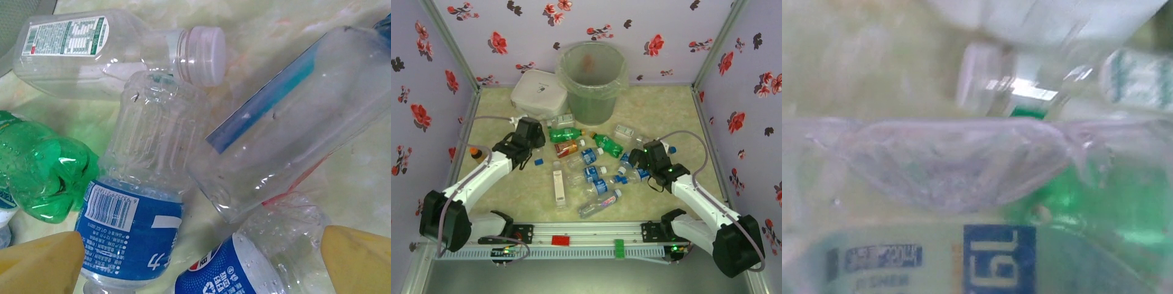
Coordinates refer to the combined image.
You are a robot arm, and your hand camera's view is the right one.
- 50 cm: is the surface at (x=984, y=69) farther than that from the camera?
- no
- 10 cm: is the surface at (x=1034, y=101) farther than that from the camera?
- yes
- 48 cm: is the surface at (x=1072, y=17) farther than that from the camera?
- no
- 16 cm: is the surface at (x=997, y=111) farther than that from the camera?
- yes
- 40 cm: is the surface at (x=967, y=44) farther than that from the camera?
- no
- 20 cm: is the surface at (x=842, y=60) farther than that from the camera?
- yes
